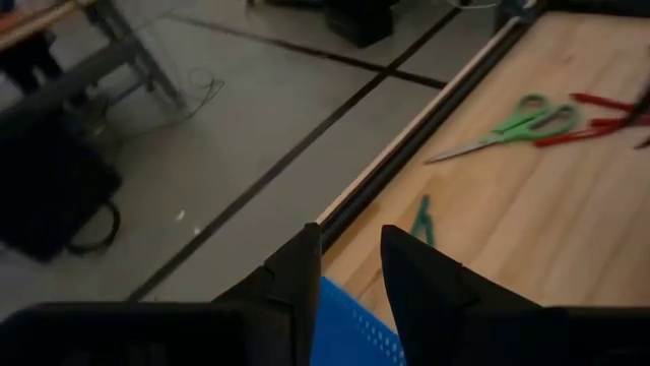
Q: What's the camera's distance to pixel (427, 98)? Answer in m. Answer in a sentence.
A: I'd say 1.8m.
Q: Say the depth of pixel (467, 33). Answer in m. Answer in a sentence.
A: I'd estimate 2.1m.
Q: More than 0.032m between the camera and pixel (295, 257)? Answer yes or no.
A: Yes
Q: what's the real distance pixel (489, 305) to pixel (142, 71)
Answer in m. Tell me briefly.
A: About 2.9m apart.
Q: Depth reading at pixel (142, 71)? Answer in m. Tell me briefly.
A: Approximately 2.4m.
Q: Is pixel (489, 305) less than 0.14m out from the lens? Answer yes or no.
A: Yes
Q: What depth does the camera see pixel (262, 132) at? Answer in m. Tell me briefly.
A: Somewhere near 2.0m.
